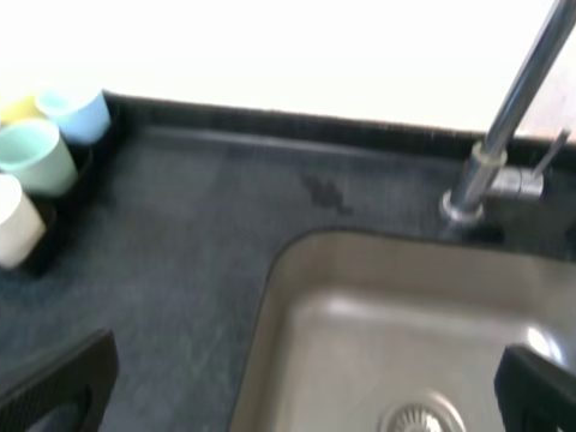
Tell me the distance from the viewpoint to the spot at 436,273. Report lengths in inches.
approximately 17.9 inches
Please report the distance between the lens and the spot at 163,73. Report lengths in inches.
approximately 21.0 inches
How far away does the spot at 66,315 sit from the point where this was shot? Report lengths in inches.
approximately 16.8 inches
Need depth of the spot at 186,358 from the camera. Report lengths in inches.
approximately 15.5 inches
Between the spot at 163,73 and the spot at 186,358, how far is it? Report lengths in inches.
approximately 14.4 inches
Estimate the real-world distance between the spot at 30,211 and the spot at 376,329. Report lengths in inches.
approximately 15.3 inches
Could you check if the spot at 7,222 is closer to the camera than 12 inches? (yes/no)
no
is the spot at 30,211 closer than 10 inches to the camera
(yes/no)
no
